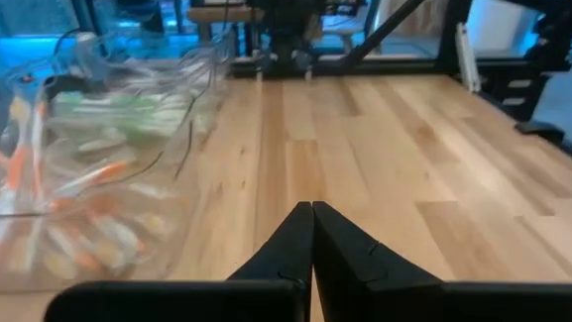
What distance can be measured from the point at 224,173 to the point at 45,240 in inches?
7.31

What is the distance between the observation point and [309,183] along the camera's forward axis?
37.0 centimetres

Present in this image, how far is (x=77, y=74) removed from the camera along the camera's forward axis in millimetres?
578

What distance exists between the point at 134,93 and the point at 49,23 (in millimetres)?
4614

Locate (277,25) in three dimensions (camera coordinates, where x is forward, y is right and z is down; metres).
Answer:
(0.665, -0.018, -0.283)

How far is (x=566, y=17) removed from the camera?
0.665 metres

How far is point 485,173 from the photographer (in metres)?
0.381

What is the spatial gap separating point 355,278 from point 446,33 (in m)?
0.754

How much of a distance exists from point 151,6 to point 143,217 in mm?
4190

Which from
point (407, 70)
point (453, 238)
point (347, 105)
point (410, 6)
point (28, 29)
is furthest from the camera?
point (28, 29)

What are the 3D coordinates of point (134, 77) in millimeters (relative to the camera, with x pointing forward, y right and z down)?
(598, -284, -156)

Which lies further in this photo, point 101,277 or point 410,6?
point 410,6

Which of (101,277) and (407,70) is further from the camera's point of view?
(407,70)

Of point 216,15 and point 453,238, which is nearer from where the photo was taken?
point 453,238

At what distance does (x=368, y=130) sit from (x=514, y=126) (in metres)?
0.224

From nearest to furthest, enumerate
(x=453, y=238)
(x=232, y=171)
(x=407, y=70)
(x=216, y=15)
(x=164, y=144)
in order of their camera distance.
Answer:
(x=453, y=238) → (x=232, y=171) → (x=164, y=144) → (x=407, y=70) → (x=216, y=15)

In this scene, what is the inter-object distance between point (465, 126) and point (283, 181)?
0.311 metres

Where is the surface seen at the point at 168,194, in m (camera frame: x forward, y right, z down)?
(0.355, -0.130, 0.037)

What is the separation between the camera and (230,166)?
405 millimetres

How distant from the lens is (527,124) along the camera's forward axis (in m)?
0.475

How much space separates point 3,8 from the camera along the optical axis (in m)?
3.902

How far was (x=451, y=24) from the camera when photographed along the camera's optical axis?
66.4 centimetres

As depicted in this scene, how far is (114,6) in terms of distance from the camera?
374.4 centimetres
